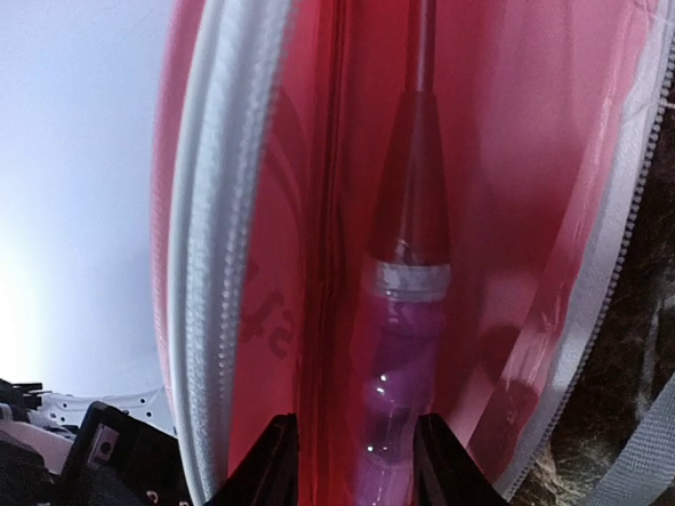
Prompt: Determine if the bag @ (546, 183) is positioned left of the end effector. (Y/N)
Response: N

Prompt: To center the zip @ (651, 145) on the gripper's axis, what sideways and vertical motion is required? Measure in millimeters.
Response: 64 millimeters to the right / 75 millimeters up

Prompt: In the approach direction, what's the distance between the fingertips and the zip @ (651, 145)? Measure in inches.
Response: 0.3 inches

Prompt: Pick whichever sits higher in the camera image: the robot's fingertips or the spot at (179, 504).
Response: the robot's fingertips

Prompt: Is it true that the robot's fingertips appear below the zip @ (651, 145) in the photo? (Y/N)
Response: Y

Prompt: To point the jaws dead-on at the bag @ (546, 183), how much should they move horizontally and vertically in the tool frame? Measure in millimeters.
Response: 49 millimeters to the right / 59 millimeters up

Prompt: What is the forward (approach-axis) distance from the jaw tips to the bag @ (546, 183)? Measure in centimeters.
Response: 2.6 centimeters

